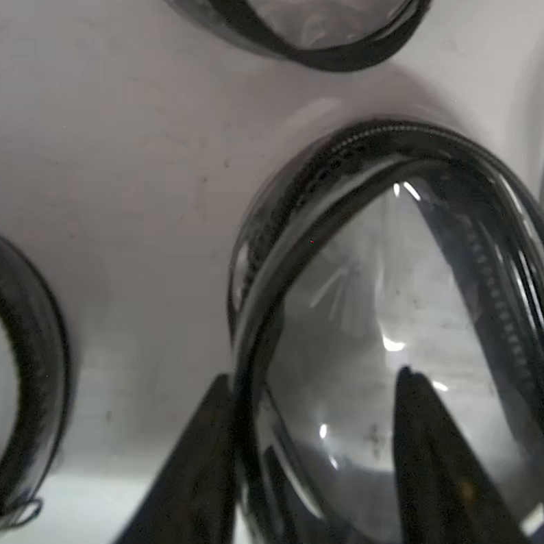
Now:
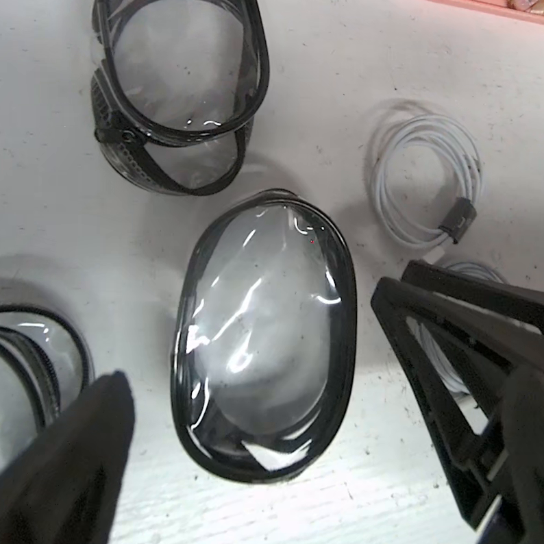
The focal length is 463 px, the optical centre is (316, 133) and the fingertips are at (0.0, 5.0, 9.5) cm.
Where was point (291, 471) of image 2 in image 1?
out of view
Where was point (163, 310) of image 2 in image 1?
[206, 286]
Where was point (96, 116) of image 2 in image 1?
out of view
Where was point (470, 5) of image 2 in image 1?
out of view
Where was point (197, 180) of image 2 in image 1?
[316, 32]
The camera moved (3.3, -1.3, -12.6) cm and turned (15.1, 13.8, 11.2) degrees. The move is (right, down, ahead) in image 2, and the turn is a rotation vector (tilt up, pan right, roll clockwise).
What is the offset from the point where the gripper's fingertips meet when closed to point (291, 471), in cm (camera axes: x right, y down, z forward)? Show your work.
Same point in image 1: out of view, so can't triangulate
Depth by eye ≈ 19.2 cm
Right of the camera ≈ -1.0 cm
Down from the camera ≈ 13.1 cm
Offset = (right, down, depth) - fingertips = (-1.0, 13.1, 19.2) - (0.0, 5.0, 9.5) = (-1.0, 8.1, 9.7) cm
Between the fingers? no
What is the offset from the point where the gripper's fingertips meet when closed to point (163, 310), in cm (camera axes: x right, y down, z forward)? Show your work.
Same point in image 1: (206, 286)
Lens distortion: small
With the camera's turn undone = (206, 286) rotated by (-15.1, -13.8, -11.2) degrees = (106, 498)
Disparity in y = 498 - 310 = 188 px
Pixels from centre = 498 - 133 = 365 px
Depth = (focal length * move down - pixels from centre * move ahead) / disparity = (463 * (-1.3) - 365 * (-12.6)) / 188 = (-601.9 - (-4599)) / 188 = 3997.1 / 188 = 21.3 cm
Right of the camera ≈ -7.0 cm
Down from the camera ≈ 7.6 cm
Offset = (right, down, depth) - fingertips = (-7.0, 7.6, 21.3) - (0.0, 5.0, 9.5) = (-7.0, 2.6, 11.8) cm
Between the fingers? no
